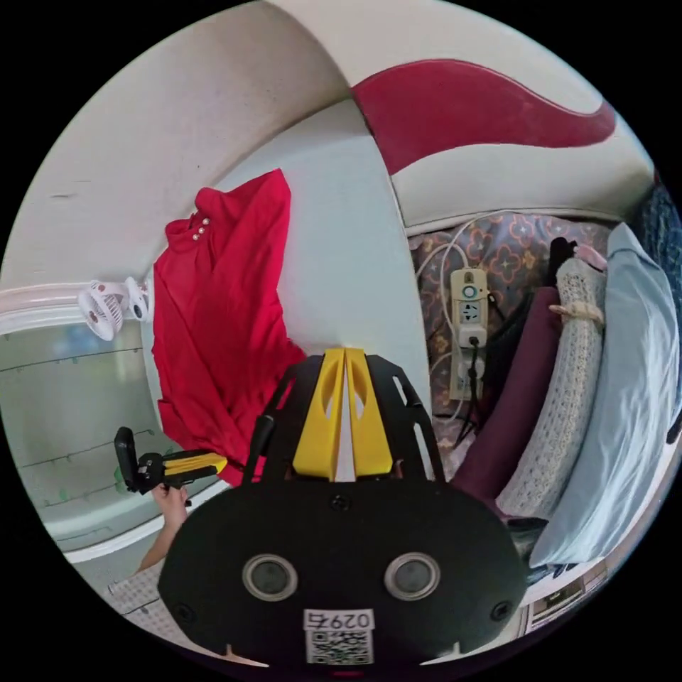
pixel column 458, row 312 or pixel column 414, row 496 farther away: pixel column 458, row 312
distant one of pixel column 491, row 217, pixel column 308, row 195: pixel column 491, row 217
pixel column 352, row 323 observed depth (inches): 8
pixel column 414, row 496 to pixel column 285, row 444 dist (inches): 2
farther from lens, pixel column 285, row 444 or pixel column 375, row 239: pixel column 375, row 239
Distance (pixel column 308, row 195, pixel column 458, row 312) (inches): 13
